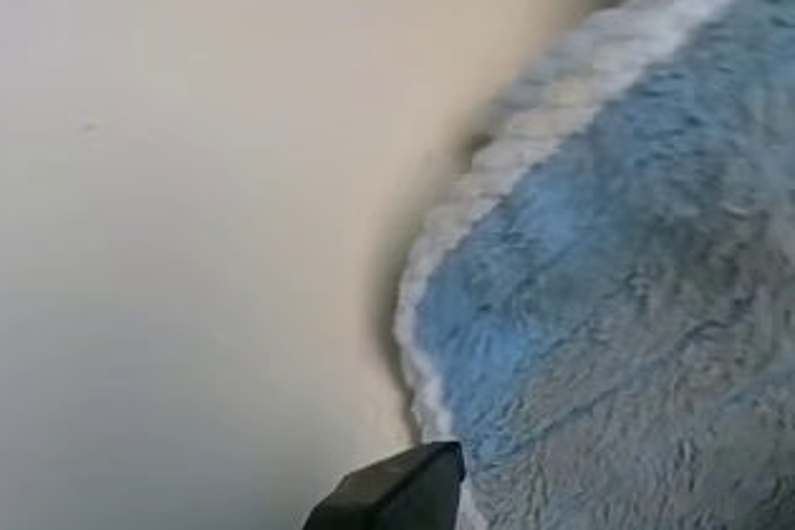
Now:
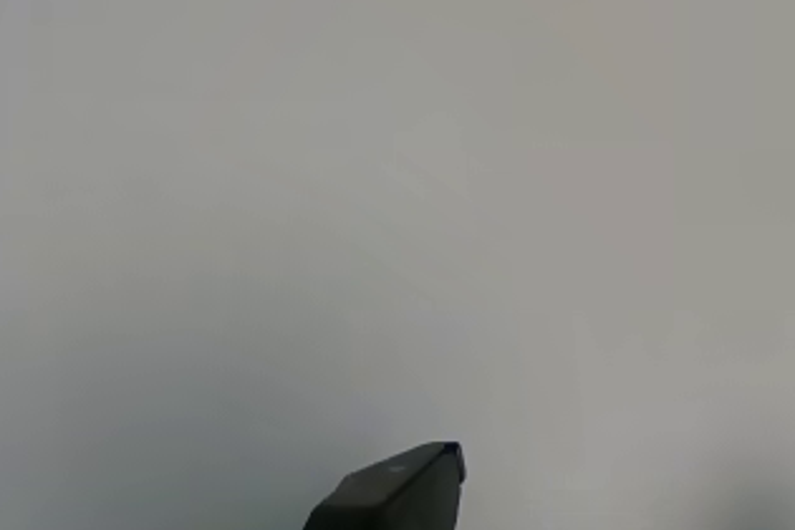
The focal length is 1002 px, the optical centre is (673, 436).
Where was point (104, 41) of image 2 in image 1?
out of view
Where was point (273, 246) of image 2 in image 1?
[46, 283]
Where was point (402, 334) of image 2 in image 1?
[199, 367]
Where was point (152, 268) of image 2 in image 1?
out of view
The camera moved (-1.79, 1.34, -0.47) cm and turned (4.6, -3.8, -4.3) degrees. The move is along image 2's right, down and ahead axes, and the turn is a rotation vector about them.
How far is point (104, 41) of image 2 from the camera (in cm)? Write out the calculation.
Same point in image 1: out of view, so can't triangulate
Estimated depth ≈ 16.3 cm
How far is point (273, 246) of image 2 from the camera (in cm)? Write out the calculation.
Same point in image 1: (46, 283)
Lens distortion: small
With the camera's turn undone = (46, 283) rotated by (-4.6, 3.8, 4.3) degrees = (150, 327)
Disparity in x = 150 - 273 = -123 px
Pixels from centre = 150 - 673 = -523 px
Depth = (focal length · move right - pixels from centre · move ahead) / disparity = (1002 · (-1.79) - (-523) · (-0.47)) / (-123) = (-1793.58 - 245.81) / (-123) = -2039.39 / (-123) = 16.6 cm
